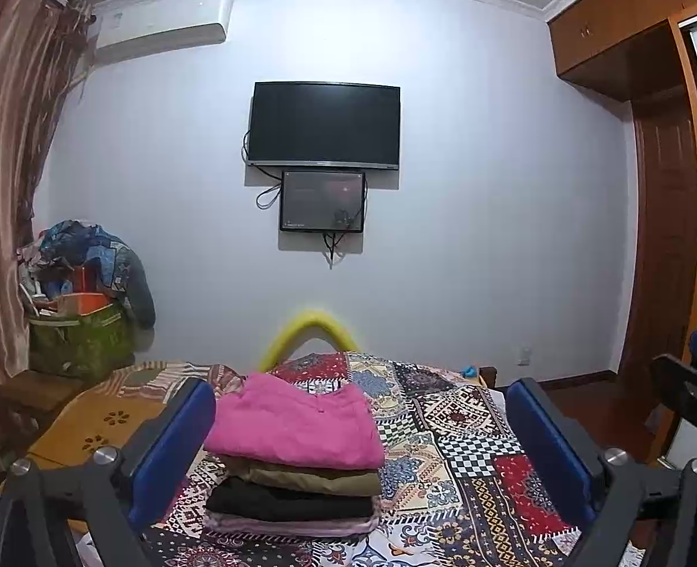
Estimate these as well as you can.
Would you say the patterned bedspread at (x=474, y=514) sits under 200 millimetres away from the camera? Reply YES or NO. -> NO
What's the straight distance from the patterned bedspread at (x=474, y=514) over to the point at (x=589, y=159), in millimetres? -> Just about 2253 millimetres.
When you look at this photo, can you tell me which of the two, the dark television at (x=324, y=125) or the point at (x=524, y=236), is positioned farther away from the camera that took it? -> The point at (x=524, y=236) is more distant.
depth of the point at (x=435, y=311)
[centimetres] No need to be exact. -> It's about 187 centimetres away.
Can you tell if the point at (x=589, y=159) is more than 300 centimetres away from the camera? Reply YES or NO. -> NO
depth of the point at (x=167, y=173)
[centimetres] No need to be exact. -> I'd say 161 centimetres.
